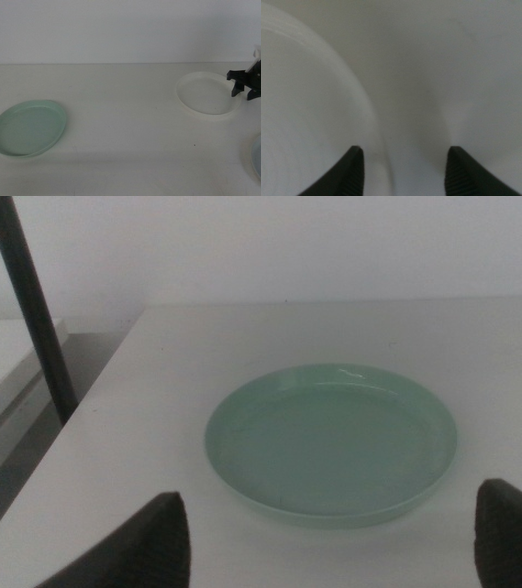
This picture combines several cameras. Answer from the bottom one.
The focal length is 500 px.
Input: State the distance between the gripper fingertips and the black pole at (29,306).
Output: It measures 36.9 centimetres.
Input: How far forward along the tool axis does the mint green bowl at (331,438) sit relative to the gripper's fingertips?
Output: Around 25.0 centimetres forward.
